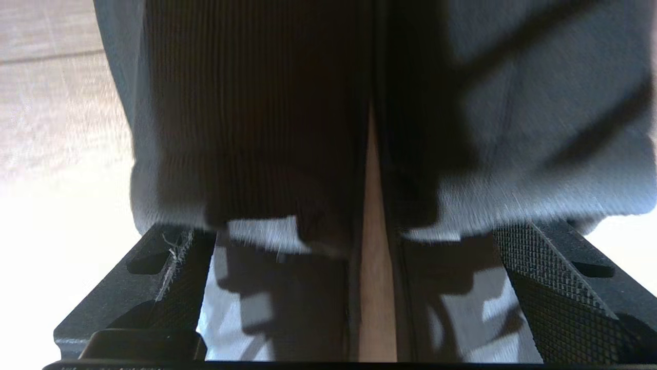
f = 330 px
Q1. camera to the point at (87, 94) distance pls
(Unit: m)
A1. 0.142

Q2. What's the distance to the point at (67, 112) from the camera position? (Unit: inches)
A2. 5.6

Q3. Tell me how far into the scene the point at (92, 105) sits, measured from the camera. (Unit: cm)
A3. 14.3

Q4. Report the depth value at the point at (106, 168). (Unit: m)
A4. 0.149

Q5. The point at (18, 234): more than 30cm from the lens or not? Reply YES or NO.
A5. NO

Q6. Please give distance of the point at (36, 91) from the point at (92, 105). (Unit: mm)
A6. 24

